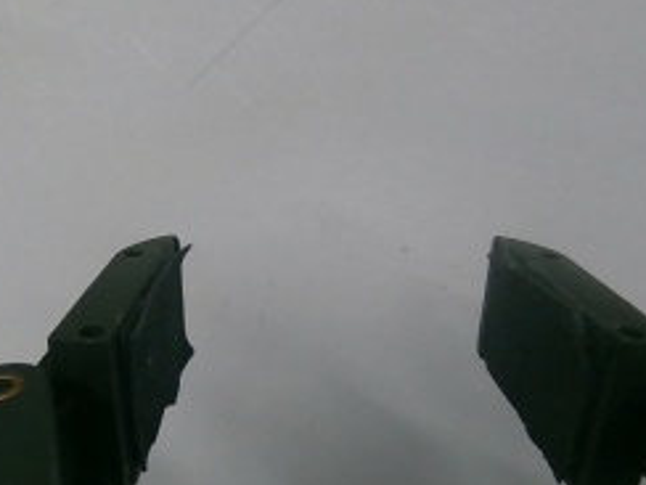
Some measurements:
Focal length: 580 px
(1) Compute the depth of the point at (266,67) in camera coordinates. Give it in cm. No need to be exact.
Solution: about 21 centimetres
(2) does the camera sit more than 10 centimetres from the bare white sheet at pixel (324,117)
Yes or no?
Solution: yes
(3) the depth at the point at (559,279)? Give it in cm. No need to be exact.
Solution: about 9 centimetres
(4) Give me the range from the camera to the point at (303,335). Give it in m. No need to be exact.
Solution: about 0.14 metres
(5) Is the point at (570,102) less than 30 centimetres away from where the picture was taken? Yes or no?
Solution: yes
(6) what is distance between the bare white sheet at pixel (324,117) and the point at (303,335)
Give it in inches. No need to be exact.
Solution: about 3 inches
